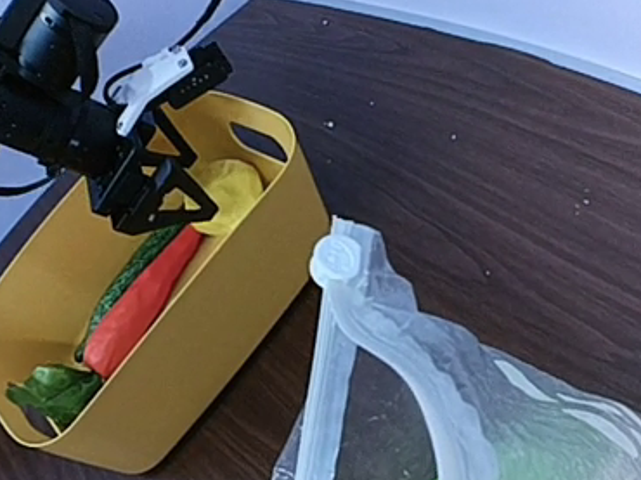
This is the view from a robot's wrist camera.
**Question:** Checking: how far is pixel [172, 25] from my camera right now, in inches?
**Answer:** It's roughly 34.6 in from the lens.

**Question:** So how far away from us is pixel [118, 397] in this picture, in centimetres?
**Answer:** That's 37.0 cm.

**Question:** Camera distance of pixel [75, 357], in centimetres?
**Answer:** I'd say 53.3 cm.

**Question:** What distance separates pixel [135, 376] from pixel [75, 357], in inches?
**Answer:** Estimated: 7.8 in.

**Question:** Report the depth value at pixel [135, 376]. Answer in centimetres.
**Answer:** Roughly 37.3 cm from the viewpoint.

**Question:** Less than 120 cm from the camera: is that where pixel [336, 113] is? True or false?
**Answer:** True

